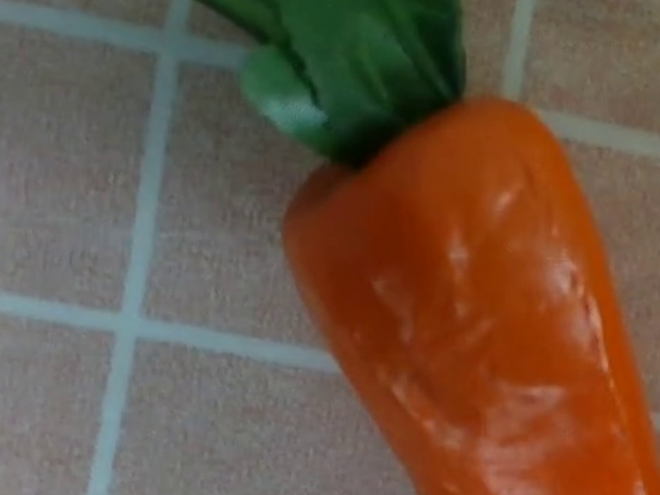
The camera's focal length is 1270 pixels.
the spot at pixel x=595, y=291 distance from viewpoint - 15.2 centimetres
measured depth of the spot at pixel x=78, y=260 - 18.9 centimetres
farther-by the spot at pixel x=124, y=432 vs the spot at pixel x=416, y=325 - 4.1 centimetres
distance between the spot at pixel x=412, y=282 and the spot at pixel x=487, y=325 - 1.0 centimetres
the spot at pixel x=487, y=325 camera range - 14.8 centimetres
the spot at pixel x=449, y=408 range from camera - 15.0 centimetres
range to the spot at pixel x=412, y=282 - 14.7 centimetres
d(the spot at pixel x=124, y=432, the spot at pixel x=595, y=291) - 7.5 centimetres
